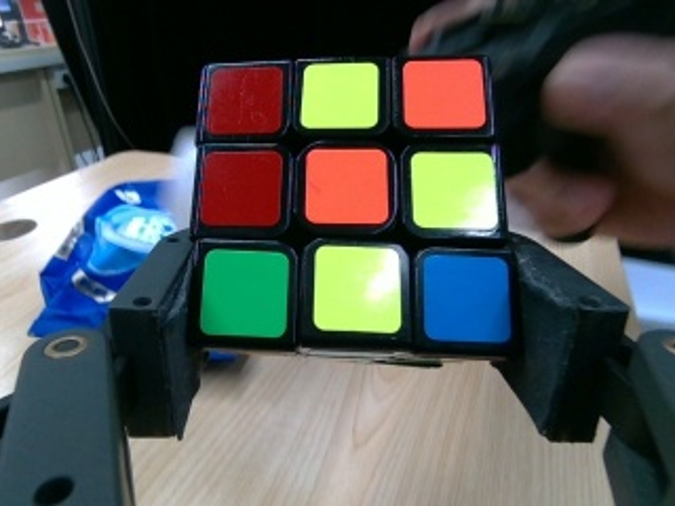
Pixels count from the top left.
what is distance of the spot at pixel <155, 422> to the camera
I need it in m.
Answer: 0.075 m
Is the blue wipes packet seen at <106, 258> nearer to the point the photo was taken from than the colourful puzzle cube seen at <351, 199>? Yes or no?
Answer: No
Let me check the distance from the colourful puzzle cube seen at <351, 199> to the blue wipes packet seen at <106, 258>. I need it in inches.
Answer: 9.4 in
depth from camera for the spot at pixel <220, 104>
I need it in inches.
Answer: 3.7 in
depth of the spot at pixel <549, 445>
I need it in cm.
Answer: 21.5 cm
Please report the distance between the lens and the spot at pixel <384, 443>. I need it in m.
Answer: 0.213 m
